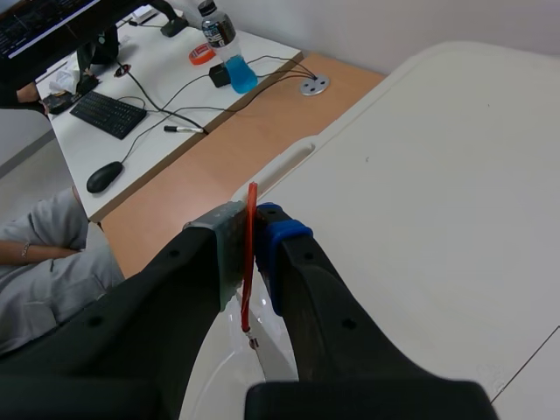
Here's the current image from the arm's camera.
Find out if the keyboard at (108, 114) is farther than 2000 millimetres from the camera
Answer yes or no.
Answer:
no
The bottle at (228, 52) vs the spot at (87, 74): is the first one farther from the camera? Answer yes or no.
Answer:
no
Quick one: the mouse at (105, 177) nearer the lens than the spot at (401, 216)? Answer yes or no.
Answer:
no
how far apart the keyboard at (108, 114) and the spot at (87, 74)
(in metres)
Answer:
Straight line: 0.359 metres.
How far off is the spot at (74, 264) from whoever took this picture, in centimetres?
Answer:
Estimated at 100.2 centimetres.
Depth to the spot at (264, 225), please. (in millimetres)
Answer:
I'd say 111 millimetres.
